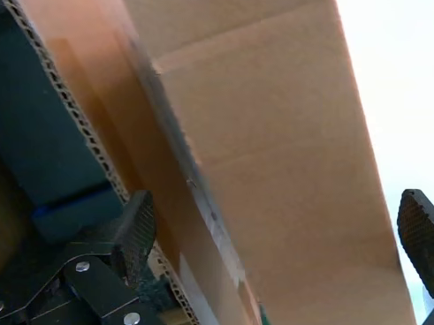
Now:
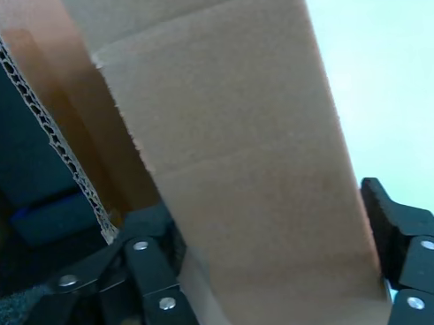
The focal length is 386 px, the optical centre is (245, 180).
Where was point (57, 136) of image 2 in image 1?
[93, 138]
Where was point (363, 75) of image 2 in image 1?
[372, 82]
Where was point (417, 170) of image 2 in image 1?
[424, 175]
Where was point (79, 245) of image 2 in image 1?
hidden
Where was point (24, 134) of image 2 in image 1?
[45, 136]
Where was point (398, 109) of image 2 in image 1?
[406, 116]
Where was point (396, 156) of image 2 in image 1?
[404, 161]
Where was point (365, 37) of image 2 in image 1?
[374, 46]
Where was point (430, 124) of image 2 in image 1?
out of view
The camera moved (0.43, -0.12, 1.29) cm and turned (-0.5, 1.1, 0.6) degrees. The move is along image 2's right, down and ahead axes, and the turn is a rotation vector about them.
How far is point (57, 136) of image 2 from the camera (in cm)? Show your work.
In image 1: (93, 138)
Lens distortion: small
Corrected for the turn = (93, 138) rotated by (0.5, -1.1, -0.6) degrees = (84, 136)
Disparity in x = 84 - 57 = 27 px
Pixels from centre = 84 - 245 = -161 px
Depth = (focal length · move right - pixels from centre · move ahead) / disparity = (386 · 0.43 - (-161) · 1.29) / 27 = (165.98 - (-207.69)) / 27 = 373.67 / 27 = 13.8 cm
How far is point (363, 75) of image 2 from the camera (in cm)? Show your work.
In image 1: (372, 82)
Lens distortion: small
Corrected for the turn = (372, 82) rotated by (0.5, -1.1, -0.6) degrees = (363, 78)
Disparity in y = 78 - 75 = 3 px, too small to triangulate
Estimated depth ≈ 33.0 cm
